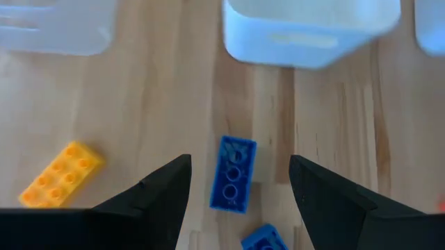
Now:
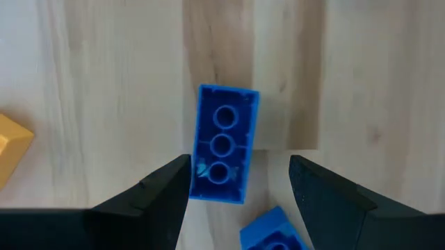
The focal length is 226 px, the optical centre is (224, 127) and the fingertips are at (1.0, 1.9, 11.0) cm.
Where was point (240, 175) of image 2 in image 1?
[243, 194]
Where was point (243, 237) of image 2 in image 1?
[243, 244]
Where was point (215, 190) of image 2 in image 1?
[227, 204]
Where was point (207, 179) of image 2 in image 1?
[222, 195]
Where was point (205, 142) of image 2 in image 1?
[223, 172]
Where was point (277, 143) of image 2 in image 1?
[267, 178]
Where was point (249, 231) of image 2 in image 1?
[248, 239]
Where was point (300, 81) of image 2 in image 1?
[281, 138]
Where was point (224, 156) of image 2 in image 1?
[234, 181]
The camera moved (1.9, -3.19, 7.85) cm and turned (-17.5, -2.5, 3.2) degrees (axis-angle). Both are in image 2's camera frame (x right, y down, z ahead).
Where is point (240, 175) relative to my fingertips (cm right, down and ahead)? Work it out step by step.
In image 1: (243, 194)
Lens distortion: small
With the camera's turn undone = (243, 194) rotated by (17.5, 2.5, -3.2) degrees = (254, 122)
Disparity in y = 122 - 175 = -53 px
Pixels from centre = 122 - 127 = -5 px
Depth = (focal length · move down - pixels from centre · move ahead) / disparity = (226 · (-3.19) - (-5) · 7.85) / (-53) = (-720.94 - (-39.25)) / (-53) = -681.69 / (-53) = 12.9 cm
Right of the camera = (x - centre x) · depth / focal length = (240 - 224) · 12.9 / 226 = 0.9 cm
Down from the camera = (y - centre y) · depth / focal length = (175 - 127) · 12.9 / 226 = 2.7 cm
Offset = (right, down, depth) - fingertips = (0.9, 2.7, 12.9) - (1.0, 1.9, 11.0) = (-0.1, 0.8, 1.9) cm
Between the fingers? no
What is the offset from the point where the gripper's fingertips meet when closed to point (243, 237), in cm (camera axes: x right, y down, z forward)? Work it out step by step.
In image 1: (243, 244)
Lens distortion: small
With the camera's turn undone = (243, 244) rotated by (17.5, 2.5, -3.2) degrees = (255, 165)
Disparity in y = 165 - 237 = -72 px
Pixels from centre = 165 - 127 = 38 px
Depth = (focal length · move down - pixels from centre · move ahead) / disparity = (226 · (-3.19) - 38 · 7.85) / (-72) = (-720.94 - 298.3) / (-72) = -1019.24 / (-72) = 14.2 cm
Right of the camera = (x - centre x) · depth / focal length = (243 - 224) · 14.2 / 226 = 1.2 cm
Down from the camera = (y - centre y) · depth / focal length = (237 - 127) · 14.2 / 226 = 6.9 cm
Offset = (right, down, depth) - fingertips = (1.2, 6.9, 14.2) - (1.0, 1.9, 11.0) = (0.2, 5.0, 3.2) cm
Between the fingers? no
